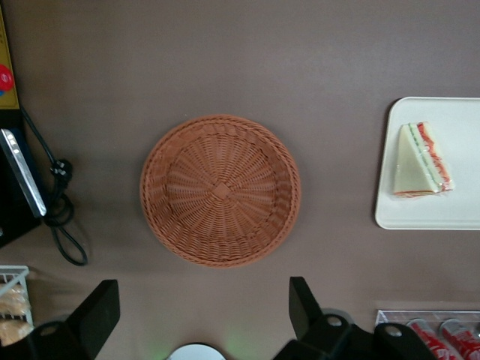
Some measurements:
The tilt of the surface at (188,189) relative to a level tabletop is 4°.
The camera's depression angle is 76°.
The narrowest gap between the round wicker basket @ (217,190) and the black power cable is 14.7 centimetres.
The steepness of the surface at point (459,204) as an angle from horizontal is 1°.
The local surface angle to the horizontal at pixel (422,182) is 72°.
